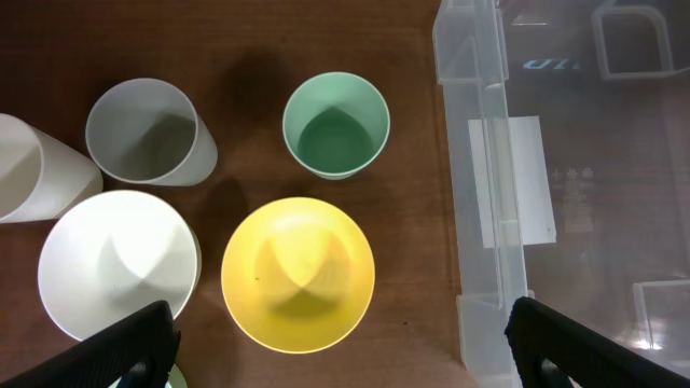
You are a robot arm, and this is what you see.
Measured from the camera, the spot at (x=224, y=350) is 30.8 cm away.
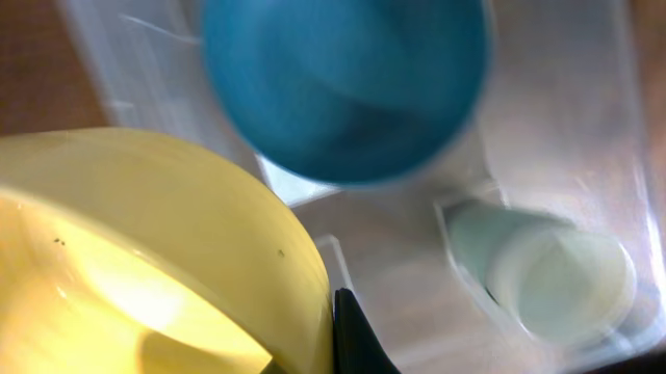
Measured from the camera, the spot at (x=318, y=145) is 28.6 cm away.
